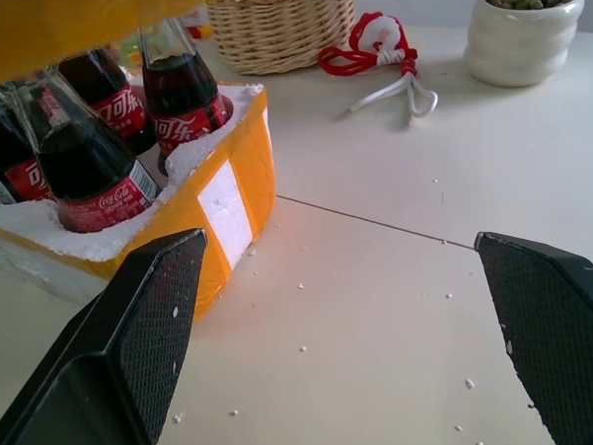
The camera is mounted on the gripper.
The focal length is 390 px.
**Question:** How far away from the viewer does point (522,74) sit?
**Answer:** Depth: 40.2 cm.

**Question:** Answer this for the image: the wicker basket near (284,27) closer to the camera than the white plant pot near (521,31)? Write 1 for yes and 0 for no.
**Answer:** 0

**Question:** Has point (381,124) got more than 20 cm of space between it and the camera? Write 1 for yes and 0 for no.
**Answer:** 1

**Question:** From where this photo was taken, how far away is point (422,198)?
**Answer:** 31.8 cm from the camera.

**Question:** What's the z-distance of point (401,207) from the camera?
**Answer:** Roughly 31.5 cm from the viewpoint.

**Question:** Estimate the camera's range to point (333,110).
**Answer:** I'd estimate 43.0 cm.

